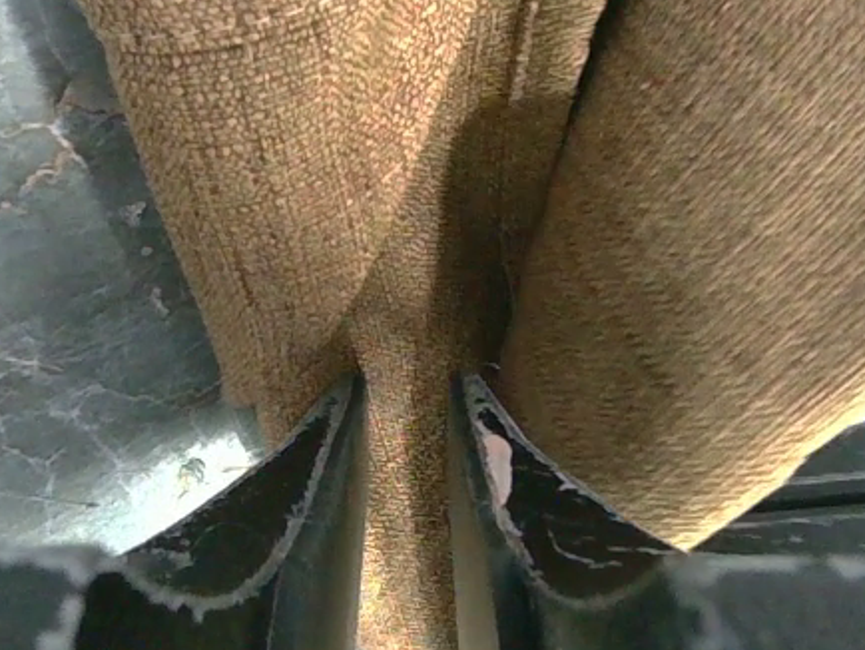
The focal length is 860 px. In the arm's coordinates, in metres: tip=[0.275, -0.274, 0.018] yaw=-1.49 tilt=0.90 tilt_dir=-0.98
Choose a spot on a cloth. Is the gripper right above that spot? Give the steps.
Cloth: at (632, 106)
Spot straight below the gripper: (403, 391)
Error right in the image ≈ 0.013 m
Error up in the image ≈ 0.053 m
Image right, in the arm's axes = (cos(yaw), sin(yaw)) = (cos(-1.49), sin(-1.49)) = (0.081, -0.997)
Image up, in the arm's axes = (-sin(yaw), cos(yaw)) = (0.997, 0.081)
Move = error right × image right + error up × image up = 0.013 × (0.081, -0.997) + 0.053 × (0.997, 0.081) = (0.054, -0.009) m
New position = tip + move = (0.275, -0.274) + (0.054, -0.009) = (0.329, -0.283) m
Length of the move = √(0.054² + (-0.009)²) = 0.055 m
Lined up (within 0.02 m)? 0.055 ≥ 0.02, so no
